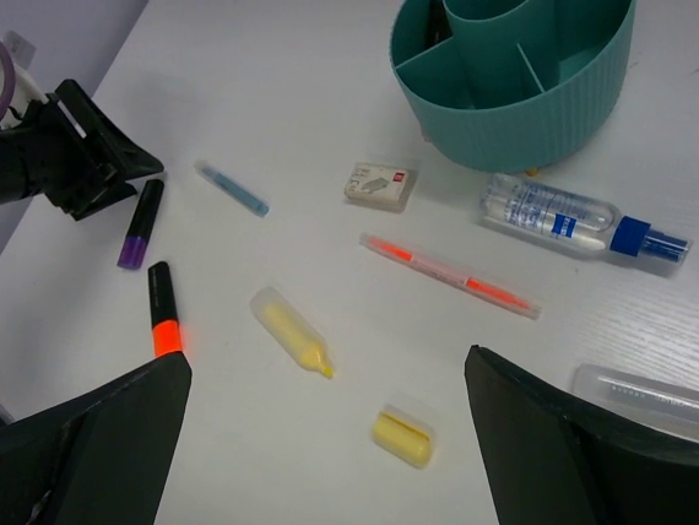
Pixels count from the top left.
Relative to the jaws, the side-to-side position of the blue pen at (209, 172) is 0.14 m to the left.
Projected onto the approach axis, the distance from the fingertips to the blue pen at (209, 172) comes to 0.35 m.
To be level with the purple cap at (135, 245), the gripper must still advance 0.29 m.
